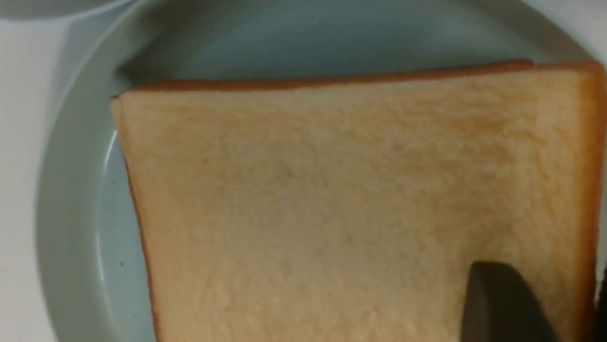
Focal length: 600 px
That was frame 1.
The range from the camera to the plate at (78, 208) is 207 mm.
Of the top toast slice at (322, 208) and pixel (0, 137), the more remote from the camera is pixel (0, 137).
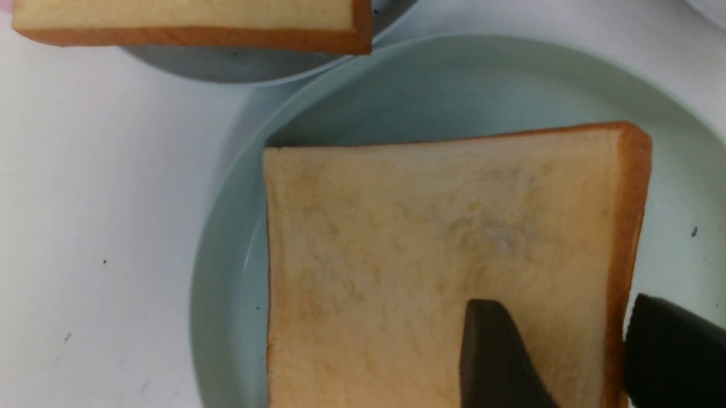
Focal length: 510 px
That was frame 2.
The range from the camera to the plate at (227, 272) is 198 mm.
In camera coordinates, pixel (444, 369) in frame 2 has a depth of 136 mm.
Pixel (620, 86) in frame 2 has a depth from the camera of 153 mm.
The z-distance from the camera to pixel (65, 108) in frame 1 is 189 mm.
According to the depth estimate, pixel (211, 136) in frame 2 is 213 mm from the camera.
